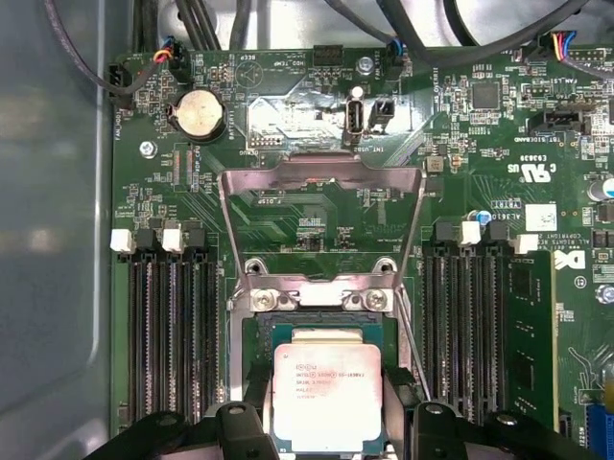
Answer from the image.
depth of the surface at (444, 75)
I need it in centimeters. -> 16.4 centimeters
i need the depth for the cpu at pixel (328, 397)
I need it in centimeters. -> 14.7 centimeters
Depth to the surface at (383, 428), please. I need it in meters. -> 0.149 meters
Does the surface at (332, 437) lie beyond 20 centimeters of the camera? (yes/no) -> no
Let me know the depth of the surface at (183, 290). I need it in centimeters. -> 16.1 centimeters
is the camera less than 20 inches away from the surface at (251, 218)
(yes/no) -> yes
